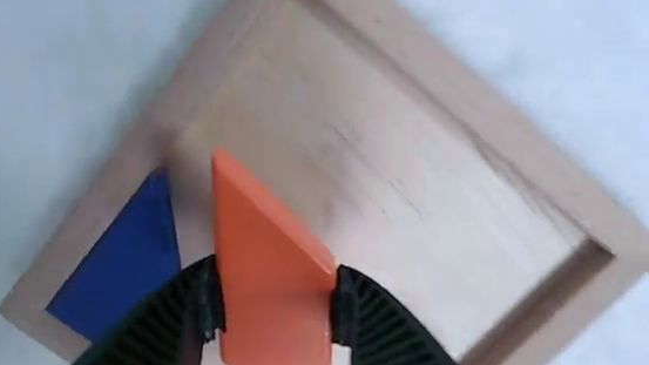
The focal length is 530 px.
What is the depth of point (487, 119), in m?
0.127
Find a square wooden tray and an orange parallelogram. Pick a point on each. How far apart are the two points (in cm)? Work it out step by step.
Square wooden tray: pixel (450, 89), depth ≈ 12.6 cm
Orange parallelogram: pixel (264, 231), depth ≈ 11.1 cm
Offset across the image ≈ 5.4 cm
Depth offset = 12.6 - 11.1 = 1.5 cm
Total distance = √(offset across the image² + depth offset²) = √(5.4² + 1.5²) = 5.6 cm
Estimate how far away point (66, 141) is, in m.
0.133
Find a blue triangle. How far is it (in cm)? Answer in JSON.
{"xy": [127, 268], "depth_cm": 13.8}
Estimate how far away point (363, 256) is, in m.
0.139
